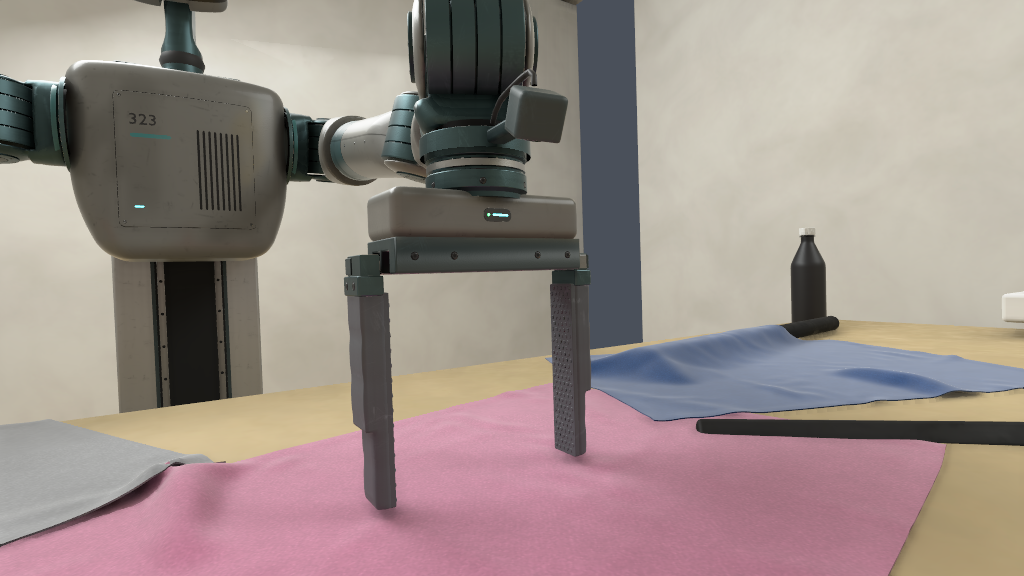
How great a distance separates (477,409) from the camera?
1.732 feet

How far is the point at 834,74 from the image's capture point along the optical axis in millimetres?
2041

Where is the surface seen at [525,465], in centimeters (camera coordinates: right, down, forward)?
(0.9, 12.3, 36.8)

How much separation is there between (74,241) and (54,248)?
65mm

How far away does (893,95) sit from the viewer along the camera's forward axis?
188.0 cm

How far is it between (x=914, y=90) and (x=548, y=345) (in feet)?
6.866

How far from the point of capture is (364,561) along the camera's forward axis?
249 mm

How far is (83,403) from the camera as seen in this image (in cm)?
201.5

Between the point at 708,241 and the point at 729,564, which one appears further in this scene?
the point at 708,241

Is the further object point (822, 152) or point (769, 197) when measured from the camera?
point (769, 197)

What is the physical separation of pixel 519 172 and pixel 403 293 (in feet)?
8.080

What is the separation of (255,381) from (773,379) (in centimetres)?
93.4

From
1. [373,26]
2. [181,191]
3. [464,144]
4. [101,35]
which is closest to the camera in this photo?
[464,144]

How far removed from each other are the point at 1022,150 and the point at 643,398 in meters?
1.844

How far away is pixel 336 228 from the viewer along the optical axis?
99.60 inches

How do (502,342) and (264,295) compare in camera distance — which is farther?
(502,342)

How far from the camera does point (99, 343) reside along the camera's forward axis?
80.36 inches

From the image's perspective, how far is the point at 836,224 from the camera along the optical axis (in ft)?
6.747

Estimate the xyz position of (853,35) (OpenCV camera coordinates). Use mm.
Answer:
(1279, -945, 1980)

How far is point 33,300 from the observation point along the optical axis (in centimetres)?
193.6

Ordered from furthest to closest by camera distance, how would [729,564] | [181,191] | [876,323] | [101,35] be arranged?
[101,35], [876,323], [181,191], [729,564]

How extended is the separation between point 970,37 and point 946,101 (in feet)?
0.643

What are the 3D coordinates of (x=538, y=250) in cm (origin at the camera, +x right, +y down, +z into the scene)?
(1.7, -2.4, 33.3)
